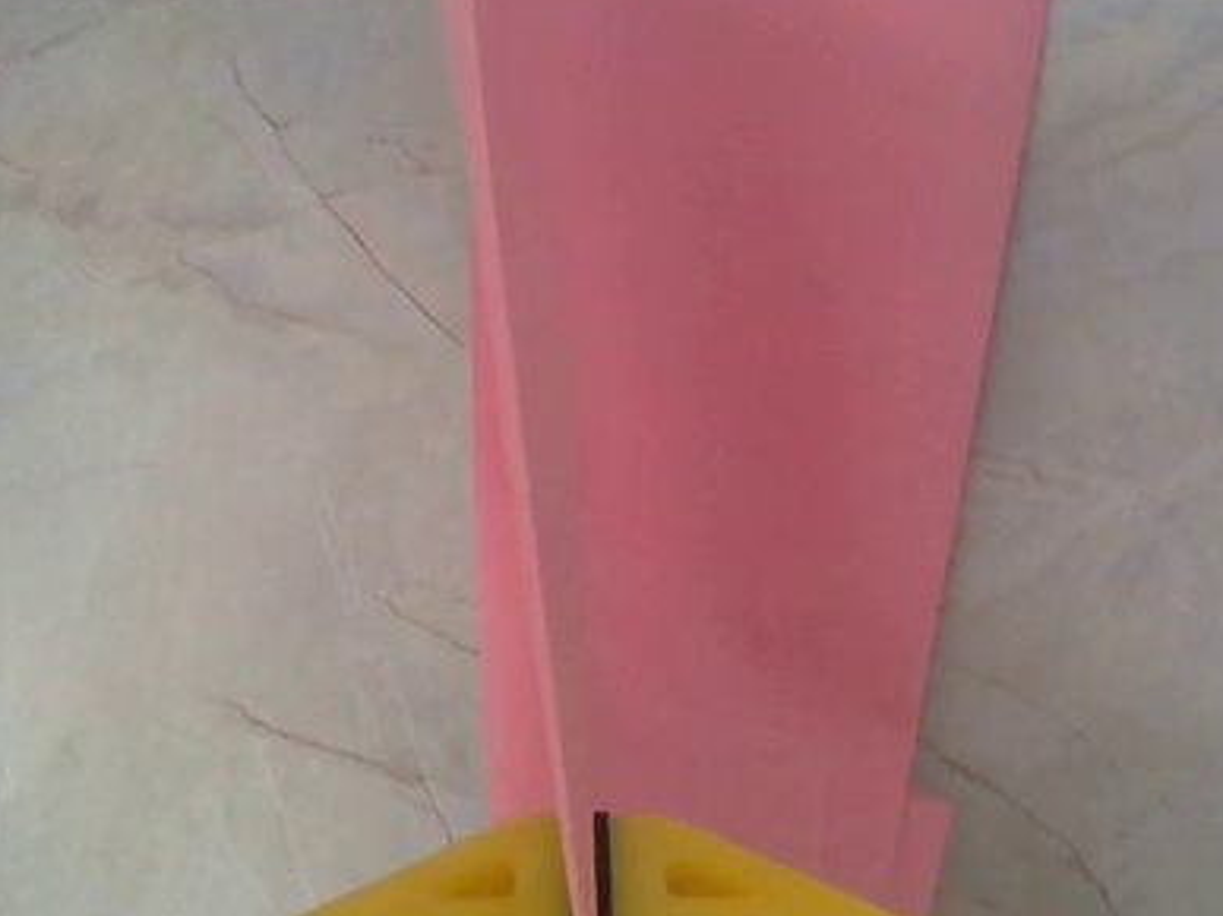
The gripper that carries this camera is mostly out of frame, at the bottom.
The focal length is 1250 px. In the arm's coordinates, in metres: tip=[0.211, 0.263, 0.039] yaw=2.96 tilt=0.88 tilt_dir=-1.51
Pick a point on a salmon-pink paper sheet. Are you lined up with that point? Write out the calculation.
Salmon-pink paper sheet: at (750, 112)
Going straight down, the gripper lands at: (684, 893)
Gap right in the picture ≈ 0.013 m
Gap up in the picture ≈ 0.086 m
Picture right, in the arm's axes = (cos(yaw), sin(yaw)) = (cos(2.96), sin(2.96)) = (-0.984, 0.181)
Picture up, in the arm's axes = (-sin(yaw), cos(yaw)) = (-0.181, -0.984)
Move = gap right × picture right + gap up × picture up = 0.013 × (-0.984, 0.181) + 0.086 × (-0.181, -0.984) = (-0.028, -0.082) m
Goal = tip + move = (0.211, 0.263) + (-0.028, -0.082) = (0.183, 0.181) m
Length of the move = √((-0.028)² + (-0.082)²) = 0.087 m
Lined up (within 0.02 m)? 0.087 ≥ 0.02, so no
